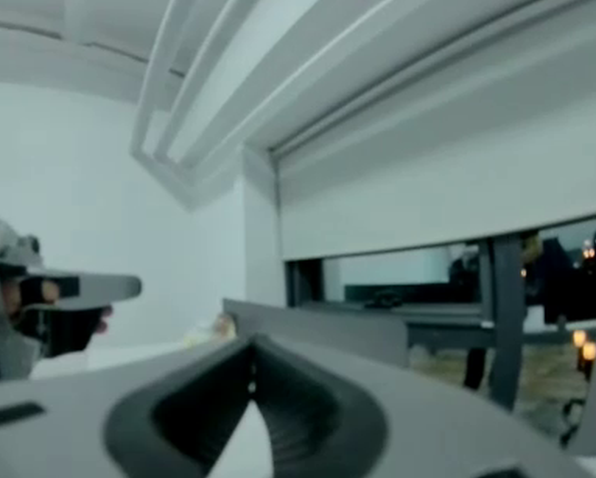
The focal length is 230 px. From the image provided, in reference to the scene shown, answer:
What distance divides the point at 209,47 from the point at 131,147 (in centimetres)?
102.7

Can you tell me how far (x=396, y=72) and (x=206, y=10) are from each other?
1.966m

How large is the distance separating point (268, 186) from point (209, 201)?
474 millimetres

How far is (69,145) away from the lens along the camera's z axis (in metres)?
1.069

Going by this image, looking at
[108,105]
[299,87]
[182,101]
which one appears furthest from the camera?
[108,105]

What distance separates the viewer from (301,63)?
2.808 feet

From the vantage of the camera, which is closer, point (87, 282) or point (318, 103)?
point (87, 282)

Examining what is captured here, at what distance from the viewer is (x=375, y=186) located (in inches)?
32.87

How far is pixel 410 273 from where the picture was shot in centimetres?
86.8

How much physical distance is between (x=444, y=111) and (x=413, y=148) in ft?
0.512

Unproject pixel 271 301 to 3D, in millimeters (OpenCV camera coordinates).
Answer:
(-124, 307, 1135)

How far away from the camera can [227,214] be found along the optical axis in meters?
1.215

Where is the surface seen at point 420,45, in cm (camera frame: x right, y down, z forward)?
(43.1, -61.2, 61.0)

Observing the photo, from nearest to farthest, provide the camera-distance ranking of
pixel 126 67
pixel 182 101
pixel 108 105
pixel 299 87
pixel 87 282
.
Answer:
1. pixel 87 282
2. pixel 299 87
3. pixel 182 101
4. pixel 108 105
5. pixel 126 67

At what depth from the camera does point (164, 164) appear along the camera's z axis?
5.144ft

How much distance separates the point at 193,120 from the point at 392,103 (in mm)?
1290

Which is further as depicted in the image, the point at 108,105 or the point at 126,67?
the point at 126,67

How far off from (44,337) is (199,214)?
1.513 meters

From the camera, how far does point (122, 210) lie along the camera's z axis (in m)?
1.315

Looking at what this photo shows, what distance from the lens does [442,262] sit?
0.771 m

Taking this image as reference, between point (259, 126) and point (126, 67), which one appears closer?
point (259, 126)

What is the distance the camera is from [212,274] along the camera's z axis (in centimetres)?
131.2

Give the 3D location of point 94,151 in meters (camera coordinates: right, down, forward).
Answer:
(-1.408, -0.615, 1.198)
